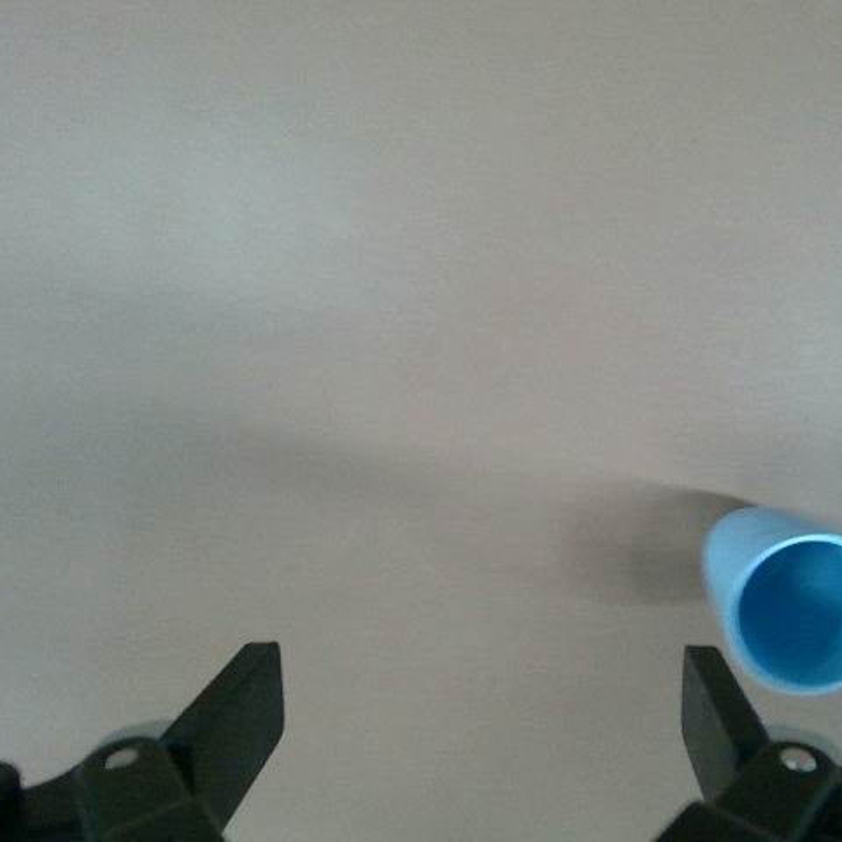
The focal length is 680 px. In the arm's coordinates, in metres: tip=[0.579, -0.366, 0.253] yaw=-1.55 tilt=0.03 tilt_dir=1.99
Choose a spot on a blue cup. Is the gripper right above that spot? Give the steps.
Blue cup: pixel (806, 600)
Spot straight below the gripper: (518, 492)
Gap right in the picture ~ 0.161 m
Gap up in the picture ~ -0.058 m
Picture right, in the arm's axes = (cos(yaw), sin(yaw)) = (cos(-1.55), sin(-1.55)) = (0.021, -1.000)
Picture up, in the arm's axes = (-sin(yaw), cos(yaw)) = (1.000, 0.021)
Move = gap right * picture right + gap up * picture up = 0.161 * (0.021, -1.000) + (-0.058) * (1.000, 0.021) = (-0.055, -0.162) m
Target = tip + move = (0.579, -0.366) + (-0.055, -0.162) = (0.524, -0.528) m
Length of the move = sqrt((-0.055)**2 + (-0.162)**2) = 0.171 m
Lined up (within 0.02 m)? 0.171 >= 0.02, so no
